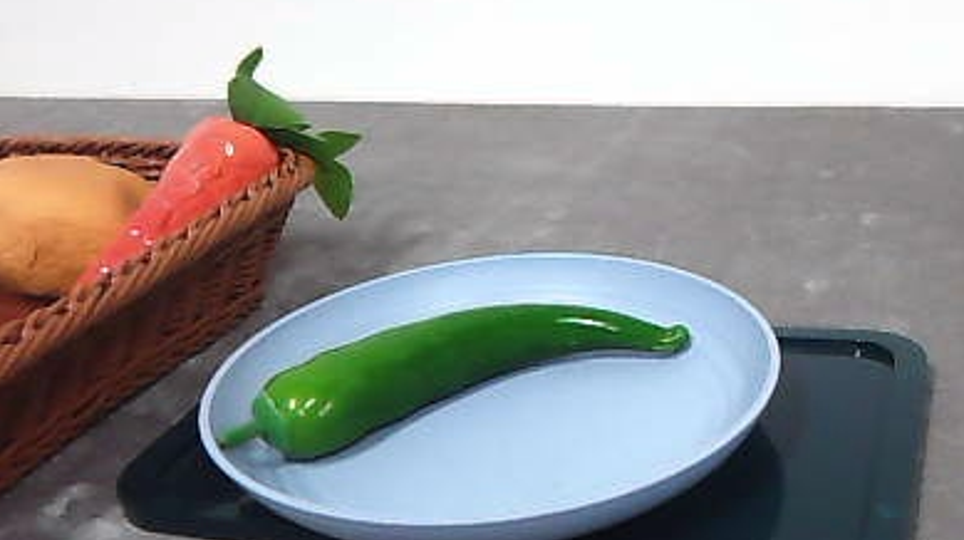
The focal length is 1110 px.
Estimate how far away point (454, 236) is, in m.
0.569
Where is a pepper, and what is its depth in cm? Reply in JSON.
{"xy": [449, 362], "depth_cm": 40.8}
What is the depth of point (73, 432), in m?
0.413
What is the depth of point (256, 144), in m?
0.481
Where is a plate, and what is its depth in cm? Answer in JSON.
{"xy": [558, 464], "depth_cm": 37.5}
